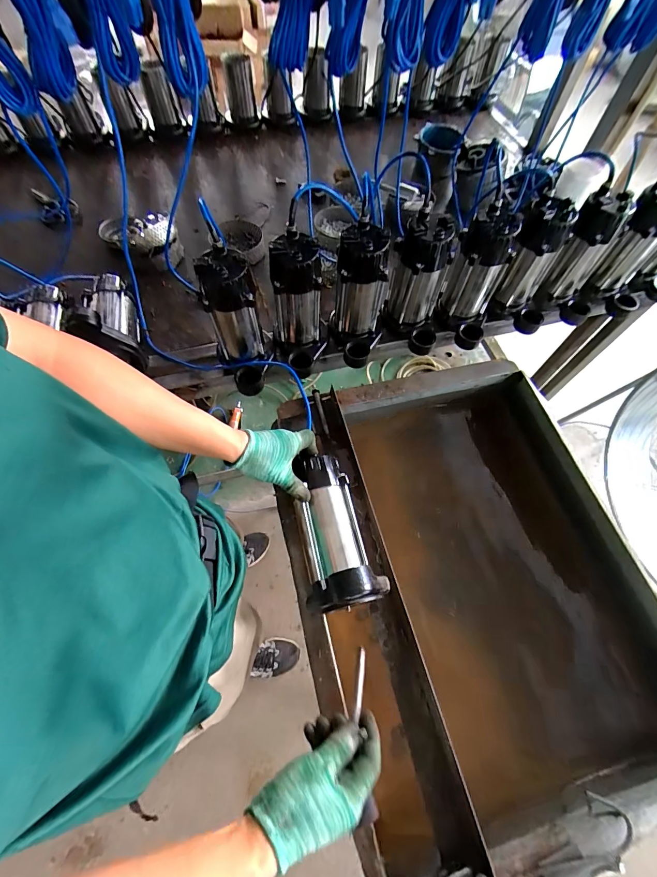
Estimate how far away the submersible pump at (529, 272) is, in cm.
77.5
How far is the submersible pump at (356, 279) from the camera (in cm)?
72.0
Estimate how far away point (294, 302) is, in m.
0.651
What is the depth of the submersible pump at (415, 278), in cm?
74.1
